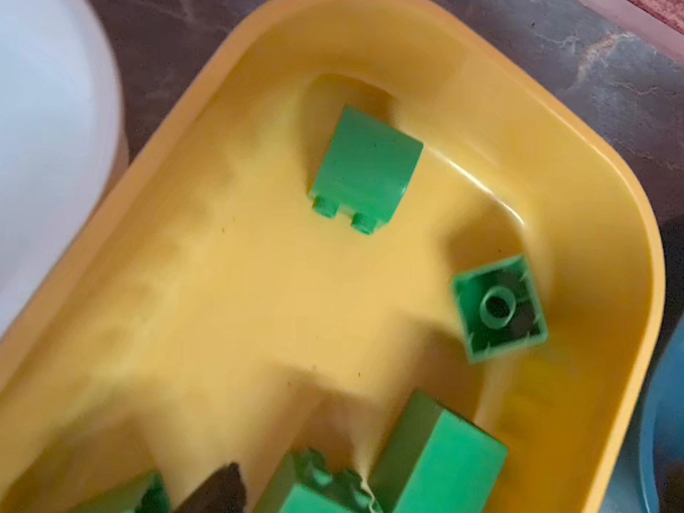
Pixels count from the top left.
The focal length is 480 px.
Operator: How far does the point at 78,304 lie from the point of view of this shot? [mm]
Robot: The depth is 139mm.
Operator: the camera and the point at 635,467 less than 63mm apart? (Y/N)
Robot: N
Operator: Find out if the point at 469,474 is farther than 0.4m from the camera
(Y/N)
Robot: N
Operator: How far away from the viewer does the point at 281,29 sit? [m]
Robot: Around 0.144m.
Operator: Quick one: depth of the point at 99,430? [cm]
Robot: About 19.0cm.
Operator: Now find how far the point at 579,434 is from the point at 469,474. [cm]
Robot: I'd say 4.1cm.
